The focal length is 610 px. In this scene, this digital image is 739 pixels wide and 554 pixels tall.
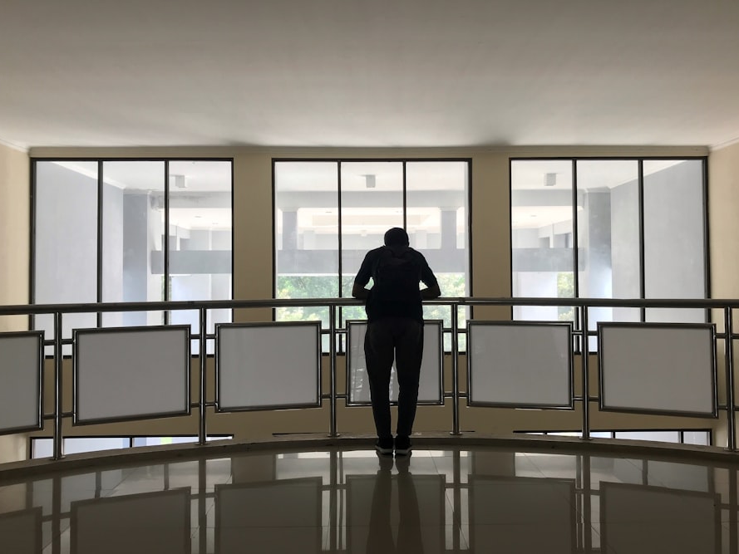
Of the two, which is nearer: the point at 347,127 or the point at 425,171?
the point at 347,127

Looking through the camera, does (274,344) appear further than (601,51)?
No

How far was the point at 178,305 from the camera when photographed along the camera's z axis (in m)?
4.67

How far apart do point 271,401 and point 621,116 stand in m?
7.31

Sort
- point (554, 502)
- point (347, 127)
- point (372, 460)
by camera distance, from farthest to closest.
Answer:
point (347, 127) > point (372, 460) > point (554, 502)

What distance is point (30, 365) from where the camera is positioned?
170 inches

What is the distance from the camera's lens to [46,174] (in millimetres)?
11894

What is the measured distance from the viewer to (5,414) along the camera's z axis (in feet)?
13.8

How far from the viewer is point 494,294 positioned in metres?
11.7

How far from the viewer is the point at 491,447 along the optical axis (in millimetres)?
4685

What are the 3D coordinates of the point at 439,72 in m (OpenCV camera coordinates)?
(0.83, -2.43, 7.19)

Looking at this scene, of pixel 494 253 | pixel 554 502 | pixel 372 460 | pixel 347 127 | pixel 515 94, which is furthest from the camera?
pixel 494 253

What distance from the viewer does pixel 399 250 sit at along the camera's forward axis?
4.34m

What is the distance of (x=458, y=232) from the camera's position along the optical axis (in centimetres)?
1195

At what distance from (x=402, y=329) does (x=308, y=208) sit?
27.2ft

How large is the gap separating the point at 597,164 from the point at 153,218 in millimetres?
8984

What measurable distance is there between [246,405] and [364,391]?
0.94m

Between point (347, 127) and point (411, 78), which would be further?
point (347, 127)

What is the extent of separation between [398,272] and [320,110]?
5.32 metres

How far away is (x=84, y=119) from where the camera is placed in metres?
9.47

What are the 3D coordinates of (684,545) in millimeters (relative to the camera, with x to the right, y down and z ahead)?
(1474, 1256, 2813)

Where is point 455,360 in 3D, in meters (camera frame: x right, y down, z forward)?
(0.68, 0.66, 4.78)

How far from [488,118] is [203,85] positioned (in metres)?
4.27
